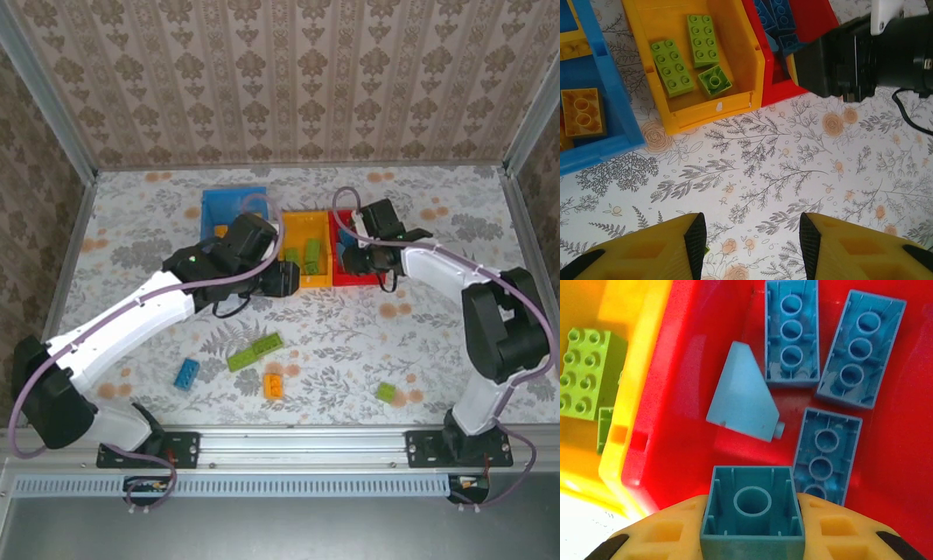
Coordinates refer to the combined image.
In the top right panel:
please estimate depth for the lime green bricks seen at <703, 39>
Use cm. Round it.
~29cm

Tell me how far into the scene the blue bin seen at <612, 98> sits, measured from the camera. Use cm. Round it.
~17cm

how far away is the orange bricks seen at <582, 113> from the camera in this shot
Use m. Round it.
~0.23m

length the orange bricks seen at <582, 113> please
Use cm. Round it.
~5cm

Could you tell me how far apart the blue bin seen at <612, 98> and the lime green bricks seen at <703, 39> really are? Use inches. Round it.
~6in

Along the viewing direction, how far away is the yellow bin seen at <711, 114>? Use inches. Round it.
~10in

